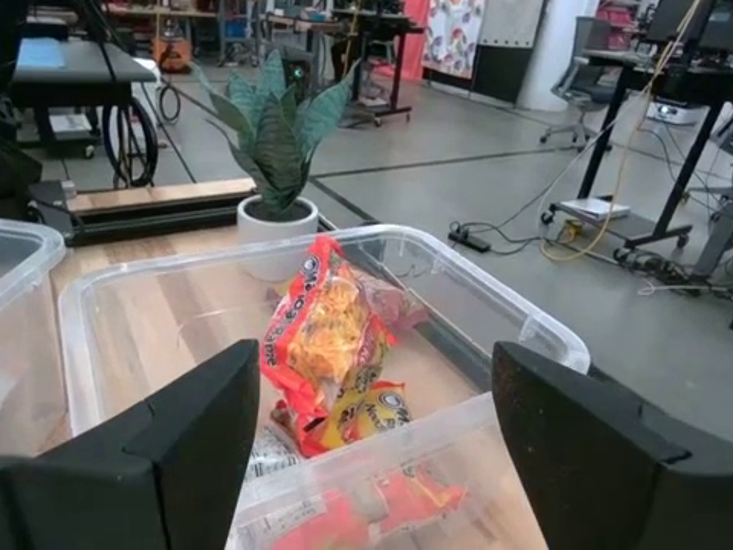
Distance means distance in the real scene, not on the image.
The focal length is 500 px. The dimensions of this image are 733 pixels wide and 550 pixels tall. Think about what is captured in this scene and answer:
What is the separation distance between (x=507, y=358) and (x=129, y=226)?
63.4 cm

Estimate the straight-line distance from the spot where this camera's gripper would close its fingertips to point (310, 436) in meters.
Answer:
0.18

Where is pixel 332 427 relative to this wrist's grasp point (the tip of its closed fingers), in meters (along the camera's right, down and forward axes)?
(-0.022, 0.067, 0.171)

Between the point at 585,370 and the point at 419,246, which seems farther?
the point at 419,246

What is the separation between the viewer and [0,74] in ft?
1.61

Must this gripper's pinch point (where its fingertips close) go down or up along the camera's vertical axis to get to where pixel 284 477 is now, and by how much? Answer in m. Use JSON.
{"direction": "down", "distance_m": 0.054}

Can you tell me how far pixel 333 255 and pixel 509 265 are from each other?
213.9 cm

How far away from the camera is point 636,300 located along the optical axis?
2.22 m

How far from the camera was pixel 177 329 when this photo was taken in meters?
0.31

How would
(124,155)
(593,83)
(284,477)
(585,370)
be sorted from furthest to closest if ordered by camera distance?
(593,83) > (124,155) > (585,370) > (284,477)

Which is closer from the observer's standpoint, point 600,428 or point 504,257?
point 600,428

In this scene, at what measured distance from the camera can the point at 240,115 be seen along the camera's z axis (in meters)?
0.49

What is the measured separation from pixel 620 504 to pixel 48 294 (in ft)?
1.10

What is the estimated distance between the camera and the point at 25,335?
0.29m

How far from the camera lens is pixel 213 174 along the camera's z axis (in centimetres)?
278.3

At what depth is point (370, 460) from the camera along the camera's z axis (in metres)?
0.19

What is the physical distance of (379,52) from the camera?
3927 mm

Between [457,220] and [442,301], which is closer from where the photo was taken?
[442,301]

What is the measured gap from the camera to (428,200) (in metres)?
2.93

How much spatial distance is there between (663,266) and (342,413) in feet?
8.39

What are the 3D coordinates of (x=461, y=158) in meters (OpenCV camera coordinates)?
(0.702, -0.868, 3.753)

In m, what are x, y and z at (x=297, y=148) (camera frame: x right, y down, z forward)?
(-0.073, -0.131, 0.513)

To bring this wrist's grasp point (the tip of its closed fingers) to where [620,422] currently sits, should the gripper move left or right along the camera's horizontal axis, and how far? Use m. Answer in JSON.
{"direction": "right", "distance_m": 0.033}

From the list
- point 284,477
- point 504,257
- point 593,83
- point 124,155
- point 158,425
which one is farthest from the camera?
point 593,83

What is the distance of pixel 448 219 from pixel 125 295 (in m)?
2.52

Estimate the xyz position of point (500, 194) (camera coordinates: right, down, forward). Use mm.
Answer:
(824, -497, 3152)

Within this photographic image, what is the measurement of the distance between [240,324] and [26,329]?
0.433 feet
